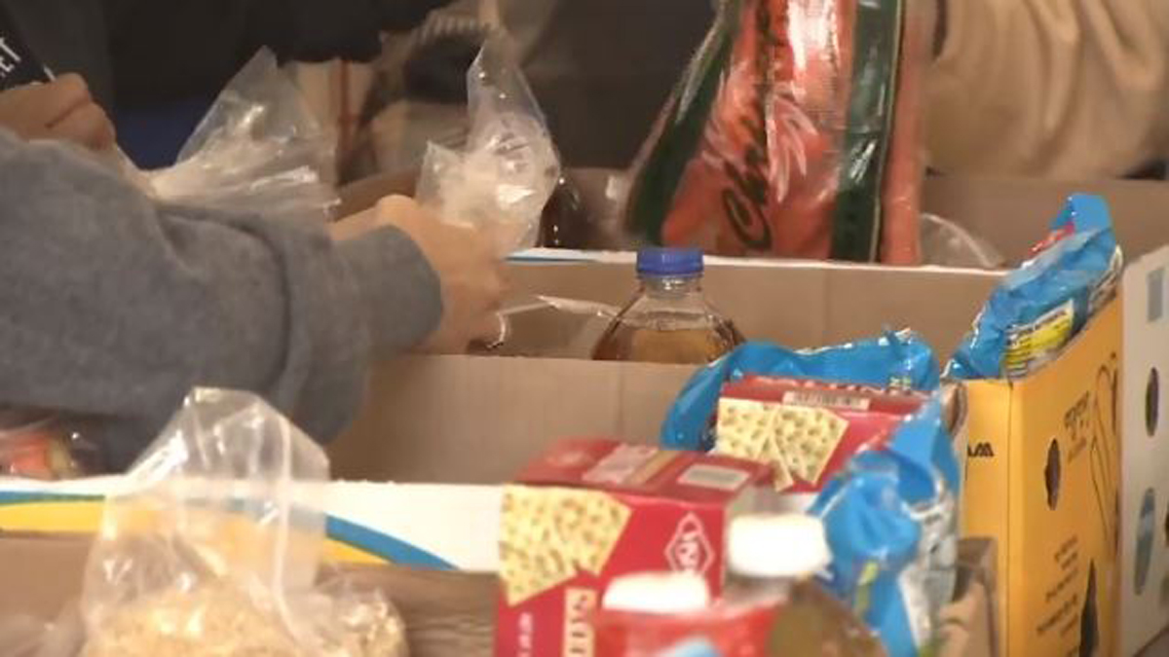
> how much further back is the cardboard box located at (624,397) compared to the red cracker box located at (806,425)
Around 0.29 m.
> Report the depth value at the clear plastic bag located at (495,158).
Around 2.20 m.
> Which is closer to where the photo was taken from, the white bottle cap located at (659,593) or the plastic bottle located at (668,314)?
The white bottle cap.
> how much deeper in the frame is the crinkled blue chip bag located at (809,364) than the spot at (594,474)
Around 0.30 m.
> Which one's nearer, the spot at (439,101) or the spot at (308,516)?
The spot at (308,516).
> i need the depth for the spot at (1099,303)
Around 1.85 m.
